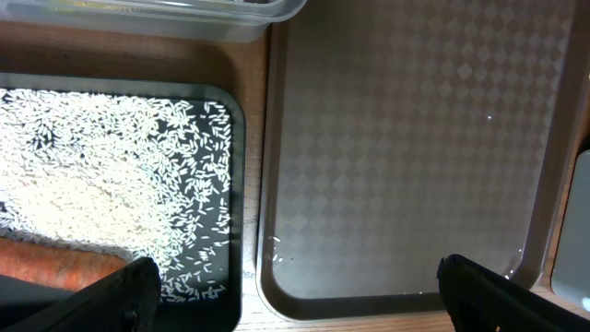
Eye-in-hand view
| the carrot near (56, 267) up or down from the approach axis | Down. |
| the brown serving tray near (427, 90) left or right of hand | Right. |
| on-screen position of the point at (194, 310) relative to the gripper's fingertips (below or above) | Below. |
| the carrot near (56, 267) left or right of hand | Left. |
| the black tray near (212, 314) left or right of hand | Left. |
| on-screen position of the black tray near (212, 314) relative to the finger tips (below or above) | Below. |
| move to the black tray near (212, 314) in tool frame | 70 mm left / 148 mm down / 98 mm forward. |
